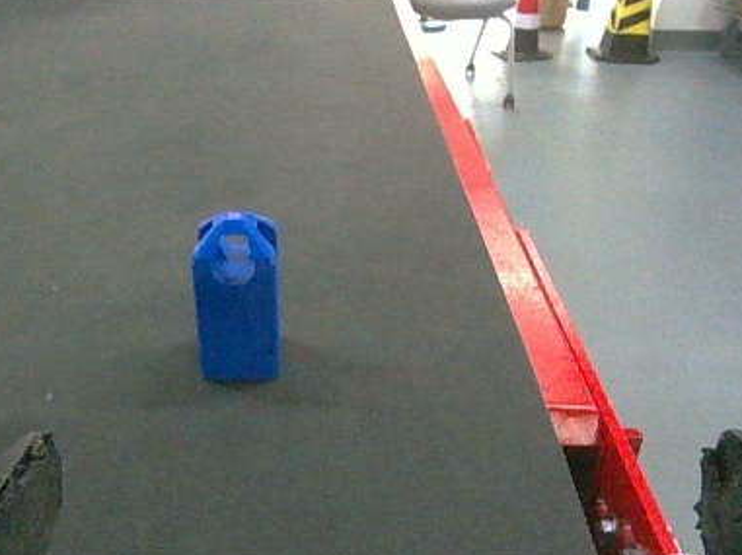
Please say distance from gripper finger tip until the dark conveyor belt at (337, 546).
281 mm.
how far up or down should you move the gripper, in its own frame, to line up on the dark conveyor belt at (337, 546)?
217 mm down.
